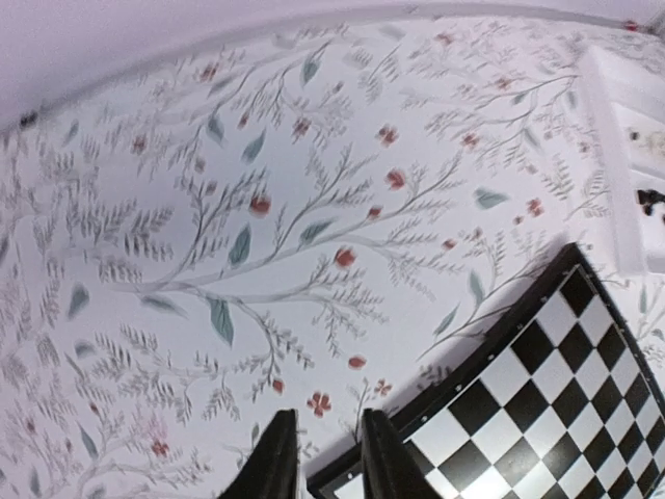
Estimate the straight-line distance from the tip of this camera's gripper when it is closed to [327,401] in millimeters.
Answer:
147

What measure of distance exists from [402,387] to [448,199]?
146 mm

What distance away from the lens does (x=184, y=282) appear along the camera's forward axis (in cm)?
24.5

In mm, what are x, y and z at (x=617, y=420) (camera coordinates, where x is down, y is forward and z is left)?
(152, 210, -249)

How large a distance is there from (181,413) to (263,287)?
11.3 cm

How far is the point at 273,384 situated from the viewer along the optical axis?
230 mm

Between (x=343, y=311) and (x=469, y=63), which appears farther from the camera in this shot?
(x=469, y=63)

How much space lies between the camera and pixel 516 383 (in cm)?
21.8

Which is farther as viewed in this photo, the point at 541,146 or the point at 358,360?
the point at 541,146

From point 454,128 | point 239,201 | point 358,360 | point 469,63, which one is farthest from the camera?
point 469,63

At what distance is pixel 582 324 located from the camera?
230mm

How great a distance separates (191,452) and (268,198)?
200 mm

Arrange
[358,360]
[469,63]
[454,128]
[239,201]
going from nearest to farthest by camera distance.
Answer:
[358,360] → [239,201] → [454,128] → [469,63]

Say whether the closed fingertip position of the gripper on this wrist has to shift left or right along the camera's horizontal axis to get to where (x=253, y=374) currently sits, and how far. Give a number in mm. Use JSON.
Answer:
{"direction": "left", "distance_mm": 54}

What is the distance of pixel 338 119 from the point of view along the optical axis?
11.03 inches

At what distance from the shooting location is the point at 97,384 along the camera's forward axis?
0.730 ft

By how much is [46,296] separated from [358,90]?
1.075ft

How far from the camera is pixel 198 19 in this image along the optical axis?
29.2 centimetres

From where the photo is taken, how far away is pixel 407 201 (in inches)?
10.43

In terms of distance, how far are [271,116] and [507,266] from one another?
226mm

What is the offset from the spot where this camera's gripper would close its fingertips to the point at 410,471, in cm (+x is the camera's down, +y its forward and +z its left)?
(-0.7, -3.4, -1.6)

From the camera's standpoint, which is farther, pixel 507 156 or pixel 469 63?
pixel 469 63

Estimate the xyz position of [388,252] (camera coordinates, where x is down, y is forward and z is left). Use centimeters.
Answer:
(0.5, 25.5, -4.3)

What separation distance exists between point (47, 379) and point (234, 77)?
1.032 ft

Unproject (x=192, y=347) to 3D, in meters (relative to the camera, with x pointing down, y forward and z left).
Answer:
(0.074, 0.234, 0.098)

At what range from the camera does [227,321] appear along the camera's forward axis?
0.239 m

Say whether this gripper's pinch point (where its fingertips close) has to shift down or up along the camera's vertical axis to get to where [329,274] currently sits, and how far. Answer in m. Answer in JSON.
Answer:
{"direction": "up", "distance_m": 0.030}
